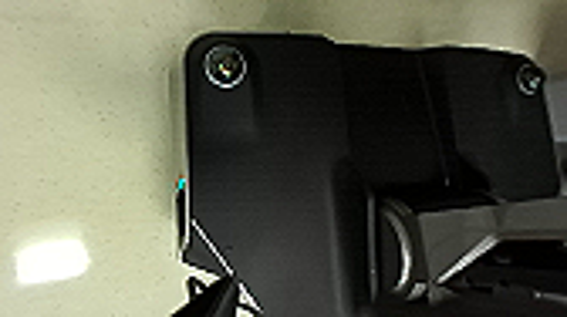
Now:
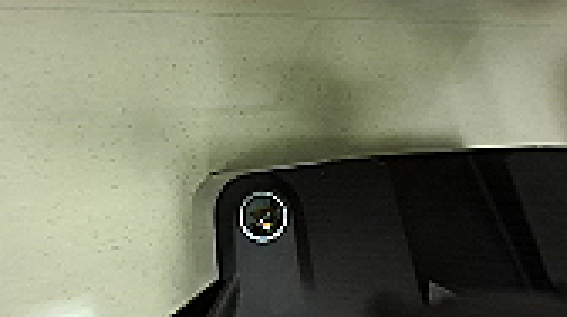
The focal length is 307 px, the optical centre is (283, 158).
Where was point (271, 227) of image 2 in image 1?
[231, 75]
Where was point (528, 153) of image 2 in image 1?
[463, 49]
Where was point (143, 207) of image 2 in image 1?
[126, 84]
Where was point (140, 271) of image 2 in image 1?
[124, 139]
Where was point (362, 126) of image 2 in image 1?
[335, 32]
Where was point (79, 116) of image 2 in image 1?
out of view
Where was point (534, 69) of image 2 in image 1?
out of view
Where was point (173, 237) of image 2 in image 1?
[154, 113]
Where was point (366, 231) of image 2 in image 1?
[311, 91]
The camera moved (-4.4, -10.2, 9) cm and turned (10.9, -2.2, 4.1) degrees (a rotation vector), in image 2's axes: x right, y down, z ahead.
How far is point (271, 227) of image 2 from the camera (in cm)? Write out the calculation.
Same point in image 1: (231, 75)
Lens distortion: small
With the camera's turn undone = (231, 75) rotated by (-10.9, 2.2, -4.1) degrees = (241, 139)
Disparity in y = 139 - 227 = -88 px
Pixels from centre = 139 - 158 = -19 px
Depth = (focal length * move down - pixels from centre * move ahead) / disparity = (307 * (-10.2) - (-19) * 9) / (-88) = (-3131.4 - (-171)) / (-88) = -2960.4 / (-88) = 33.6 cm
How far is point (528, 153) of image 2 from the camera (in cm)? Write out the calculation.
Same point in image 1: (463, 49)
Lens distortion: small
With the camera's turn undone = (463, 49) rotated by (-10.9, 2.2, -4.1) degrees = (463, 97)
Disparity in x = 463 - 528 = -65 px
Pixels from centre = 463 - 283 = 180 px
Depth = (focal length * move right - pixels from centre * move ahead) / disparity = (307 * (-4.4) - 180 * 9) / (-65) = (-1350.8 - 1620) / (-65) = -2970.8 / (-65) = 45.7 cm
